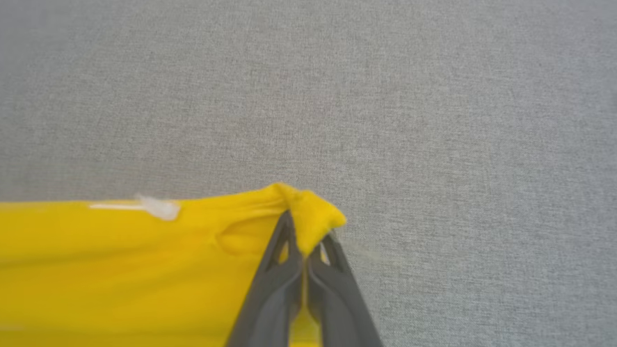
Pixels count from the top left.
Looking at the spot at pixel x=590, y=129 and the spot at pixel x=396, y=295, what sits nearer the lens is the spot at pixel x=396, y=295.
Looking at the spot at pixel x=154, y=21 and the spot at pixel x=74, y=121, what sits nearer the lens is the spot at pixel x=74, y=121.
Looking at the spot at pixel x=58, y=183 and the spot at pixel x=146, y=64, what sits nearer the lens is the spot at pixel x=58, y=183.
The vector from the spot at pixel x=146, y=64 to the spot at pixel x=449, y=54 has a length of 8.8 inches.
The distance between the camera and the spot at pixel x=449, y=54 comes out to 10.1 inches.
